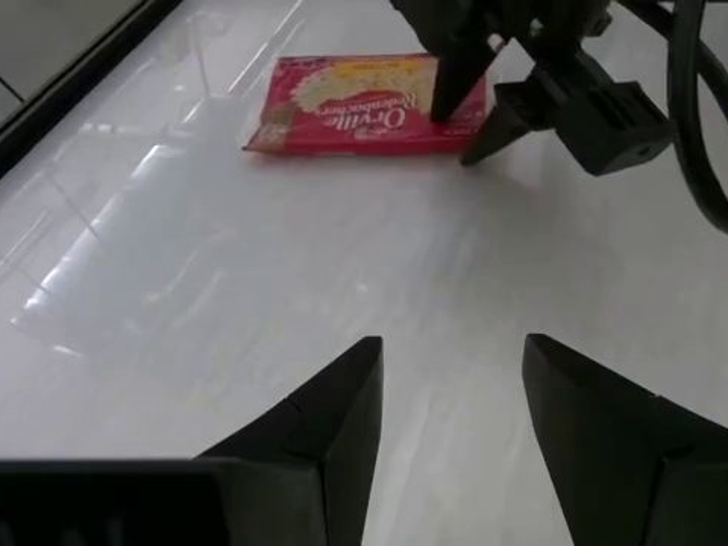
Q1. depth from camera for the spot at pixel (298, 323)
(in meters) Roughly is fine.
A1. 0.26 m.

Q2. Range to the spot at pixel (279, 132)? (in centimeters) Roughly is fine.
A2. 33 cm.

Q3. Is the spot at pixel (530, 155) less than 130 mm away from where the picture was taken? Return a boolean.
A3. False

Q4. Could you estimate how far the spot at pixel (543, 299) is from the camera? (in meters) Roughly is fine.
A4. 0.24 m.

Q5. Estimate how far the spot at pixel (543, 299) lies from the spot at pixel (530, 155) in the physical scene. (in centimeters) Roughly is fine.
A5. 11 cm.

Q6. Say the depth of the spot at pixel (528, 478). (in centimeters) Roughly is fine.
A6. 19 cm.

